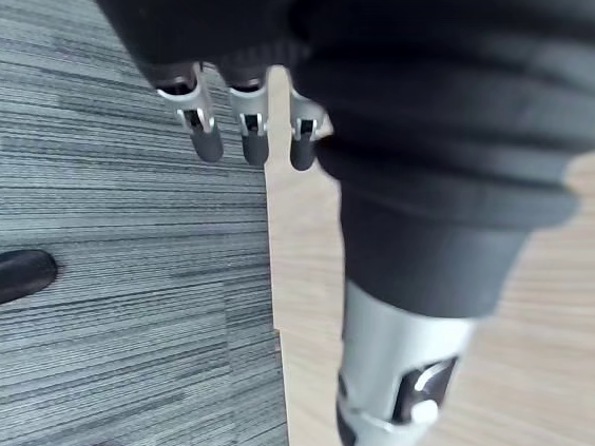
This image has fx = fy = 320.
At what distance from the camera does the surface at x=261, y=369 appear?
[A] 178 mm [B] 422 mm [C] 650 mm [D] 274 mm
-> C
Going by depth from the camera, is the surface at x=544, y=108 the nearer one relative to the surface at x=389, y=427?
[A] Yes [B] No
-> A
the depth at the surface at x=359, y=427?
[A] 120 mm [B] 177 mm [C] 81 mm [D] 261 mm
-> C
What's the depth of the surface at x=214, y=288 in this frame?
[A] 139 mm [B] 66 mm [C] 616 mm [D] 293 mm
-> C
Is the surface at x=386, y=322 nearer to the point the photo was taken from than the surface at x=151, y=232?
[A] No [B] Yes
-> B
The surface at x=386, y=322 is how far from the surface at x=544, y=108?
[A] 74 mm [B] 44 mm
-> B
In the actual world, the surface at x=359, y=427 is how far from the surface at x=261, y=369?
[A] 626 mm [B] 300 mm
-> A
